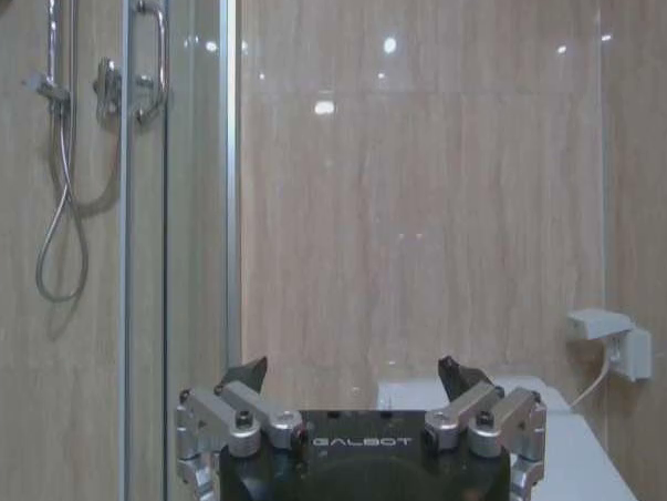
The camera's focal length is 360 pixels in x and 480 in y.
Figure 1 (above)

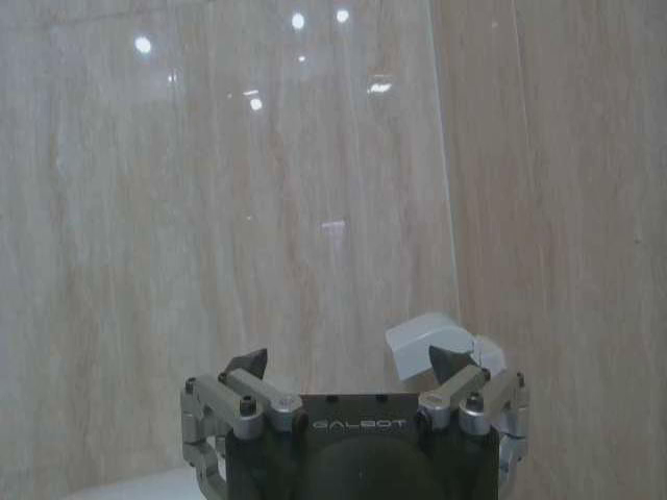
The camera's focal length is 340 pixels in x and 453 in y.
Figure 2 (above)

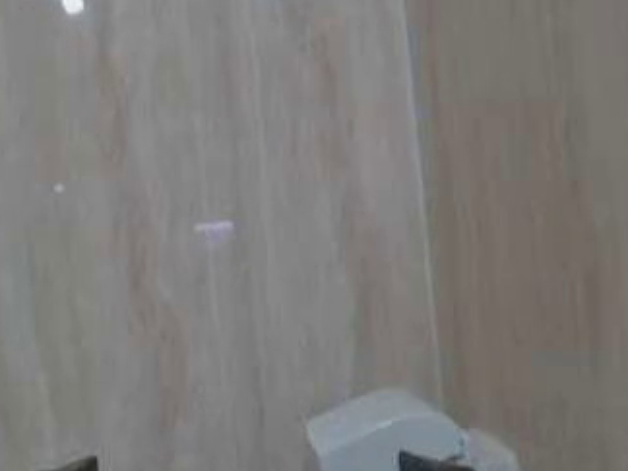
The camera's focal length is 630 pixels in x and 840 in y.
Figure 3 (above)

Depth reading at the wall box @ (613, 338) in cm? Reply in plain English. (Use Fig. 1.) In camera coordinates, the wall box @ (613, 338) has a depth of 91.4 cm.
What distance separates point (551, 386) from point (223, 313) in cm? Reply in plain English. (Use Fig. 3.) Point (551, 386) and point (223, 313) are 29.6 cm apart.
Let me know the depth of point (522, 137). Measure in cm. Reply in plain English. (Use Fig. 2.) Point (522, 137) has a depth from the camera of 38.6 cm.
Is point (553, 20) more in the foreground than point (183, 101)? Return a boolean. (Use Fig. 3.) True
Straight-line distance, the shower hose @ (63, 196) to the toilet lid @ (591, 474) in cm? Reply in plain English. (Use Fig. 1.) The straight-line distance between the shower hose @ (63, 196) and the toilet lid @ (591, 474) is 129.6 cm.
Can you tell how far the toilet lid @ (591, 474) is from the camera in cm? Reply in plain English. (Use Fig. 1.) The camera's distance to the toilet lid @ (591, 474) comes out to 65.4 cm.
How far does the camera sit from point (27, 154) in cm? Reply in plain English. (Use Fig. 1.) Point (27, 154) is at a depth of 96.4 cm.
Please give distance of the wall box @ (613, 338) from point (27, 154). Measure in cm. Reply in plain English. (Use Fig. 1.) Straight-line distance, the wall box @ (613, 338) to point (27, 154): 159.6 cm.
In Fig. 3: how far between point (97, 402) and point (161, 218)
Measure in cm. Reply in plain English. The segment joining point (97, 402) and point (161, 218) has a length of 14.9 cm.
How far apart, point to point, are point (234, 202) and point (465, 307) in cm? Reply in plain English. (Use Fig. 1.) The direct distance between point (234, 202) and point (465, 307) works out to 67.6 cm.
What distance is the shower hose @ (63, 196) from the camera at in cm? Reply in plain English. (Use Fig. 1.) As far as I can tell, the shower hose @ (63, 196) is 94.0 cm from the camera.
